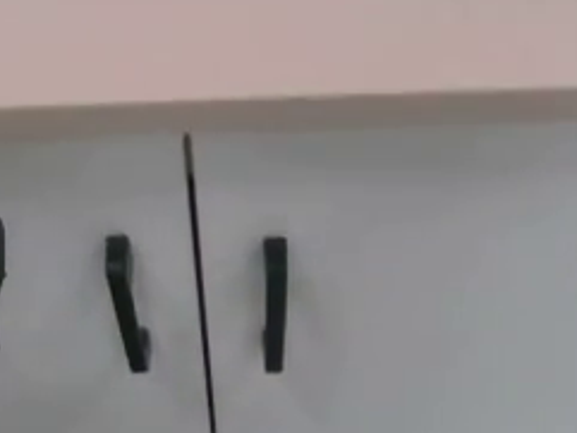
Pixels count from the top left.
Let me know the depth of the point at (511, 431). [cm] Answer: Approximately 57.1 cm.
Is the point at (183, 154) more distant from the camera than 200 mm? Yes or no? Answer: Yes.
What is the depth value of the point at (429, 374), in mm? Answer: Approximately 513 mm.
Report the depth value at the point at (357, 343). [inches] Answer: Approximately 19.2 in.
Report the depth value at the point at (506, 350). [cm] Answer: Approximately 49.7 cm.
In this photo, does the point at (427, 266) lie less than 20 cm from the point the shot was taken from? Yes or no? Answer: No.
